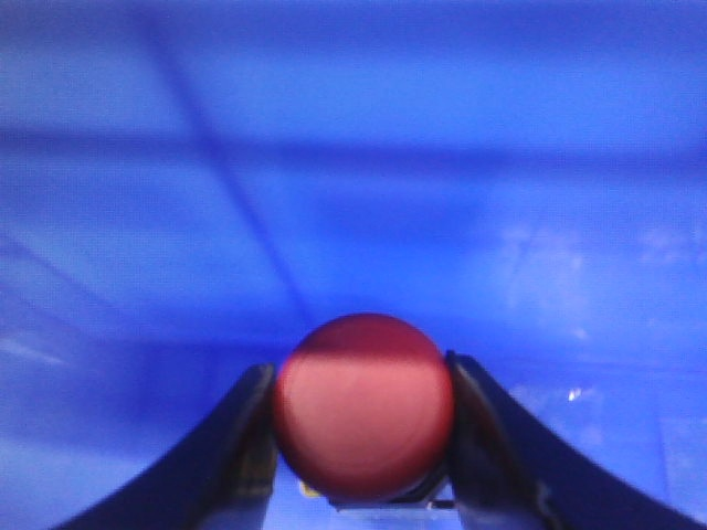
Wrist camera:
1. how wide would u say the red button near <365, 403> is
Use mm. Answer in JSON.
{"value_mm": 34}
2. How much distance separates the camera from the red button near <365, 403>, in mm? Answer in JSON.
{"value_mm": 96}
